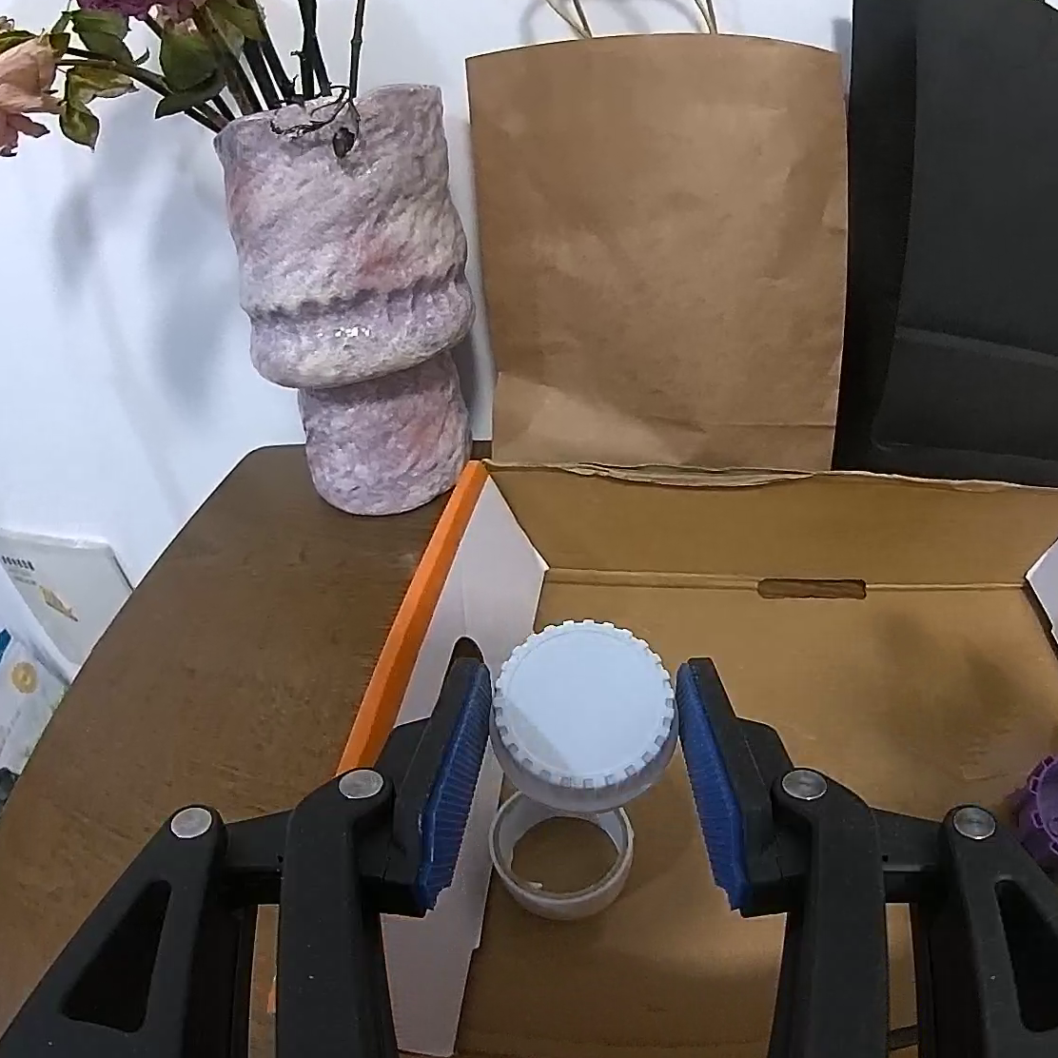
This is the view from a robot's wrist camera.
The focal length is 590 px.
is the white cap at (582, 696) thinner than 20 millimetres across Nope.
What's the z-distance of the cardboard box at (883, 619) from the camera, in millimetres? 259
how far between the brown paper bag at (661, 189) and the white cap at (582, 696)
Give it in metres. 0.254
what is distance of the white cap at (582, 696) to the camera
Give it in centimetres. 10.8
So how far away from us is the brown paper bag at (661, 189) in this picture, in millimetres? 260
